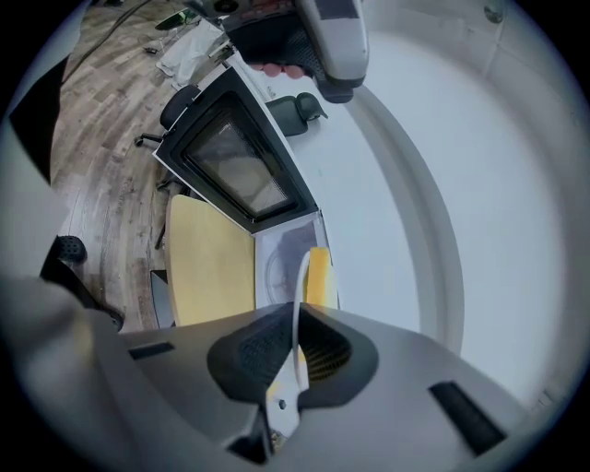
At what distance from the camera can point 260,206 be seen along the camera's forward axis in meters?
0.377

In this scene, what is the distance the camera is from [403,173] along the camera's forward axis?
638 millimetres

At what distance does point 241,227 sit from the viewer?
0.426 m

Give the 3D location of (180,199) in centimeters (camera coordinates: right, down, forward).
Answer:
(-27.6, -8.4, 26.5)

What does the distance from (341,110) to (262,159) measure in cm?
105.8

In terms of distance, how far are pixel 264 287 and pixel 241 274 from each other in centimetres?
7.8

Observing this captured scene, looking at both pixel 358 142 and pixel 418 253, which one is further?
pixel 358 142

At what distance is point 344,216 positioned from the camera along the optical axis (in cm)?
73.4

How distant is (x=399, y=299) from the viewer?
0.575 m

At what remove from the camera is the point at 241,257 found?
406 millimetres

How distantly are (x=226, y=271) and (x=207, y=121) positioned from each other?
0.343 meters

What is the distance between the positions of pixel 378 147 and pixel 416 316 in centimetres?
98.5

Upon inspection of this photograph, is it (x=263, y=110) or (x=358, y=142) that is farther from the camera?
(x=358, y=142)

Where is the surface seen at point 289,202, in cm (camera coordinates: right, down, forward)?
(-2.1, -8.7, 36.1)

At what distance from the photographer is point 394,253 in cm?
61.9

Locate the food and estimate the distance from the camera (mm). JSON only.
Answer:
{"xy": [320, 276], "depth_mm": 134}

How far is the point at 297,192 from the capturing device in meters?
0.323

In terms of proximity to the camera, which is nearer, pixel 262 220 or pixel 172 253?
pixel 172 253
